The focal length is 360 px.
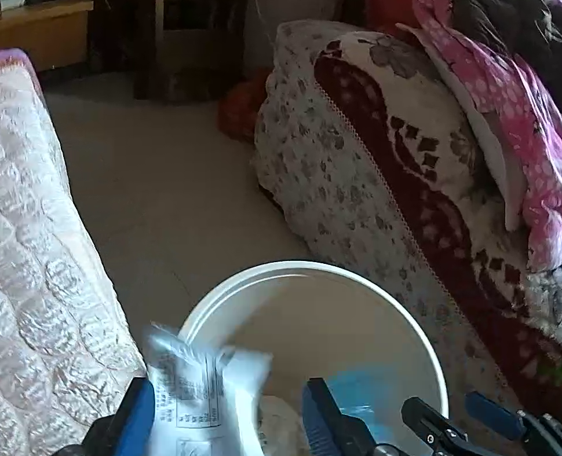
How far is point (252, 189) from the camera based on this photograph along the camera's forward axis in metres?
1.003

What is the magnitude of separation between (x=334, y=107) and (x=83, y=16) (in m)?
1.003

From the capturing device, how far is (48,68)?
103.6cm

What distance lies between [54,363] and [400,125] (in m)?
0.565

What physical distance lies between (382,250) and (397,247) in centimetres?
4.0

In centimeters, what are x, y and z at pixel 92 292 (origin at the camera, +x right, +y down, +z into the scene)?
(-11.0, 3.5, 18.5)

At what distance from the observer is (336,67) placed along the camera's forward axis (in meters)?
0.586

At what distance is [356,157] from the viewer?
63.9cm

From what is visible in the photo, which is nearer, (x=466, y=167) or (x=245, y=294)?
(x=245, y=294)

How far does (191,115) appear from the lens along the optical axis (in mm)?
1223

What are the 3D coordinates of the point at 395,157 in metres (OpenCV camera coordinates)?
(0.189, -0.121, 0.561)

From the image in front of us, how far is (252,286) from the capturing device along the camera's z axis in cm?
33.4

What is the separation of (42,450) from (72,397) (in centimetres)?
3.2

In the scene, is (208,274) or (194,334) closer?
(194,334)

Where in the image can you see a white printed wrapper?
(211, 454)

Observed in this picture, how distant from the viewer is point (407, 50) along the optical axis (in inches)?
23.25

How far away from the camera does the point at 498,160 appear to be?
1.572ft

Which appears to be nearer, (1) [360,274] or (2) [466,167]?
(2) [466,167]

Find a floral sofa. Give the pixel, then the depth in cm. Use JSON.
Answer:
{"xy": [429, 176], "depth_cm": 52.6}
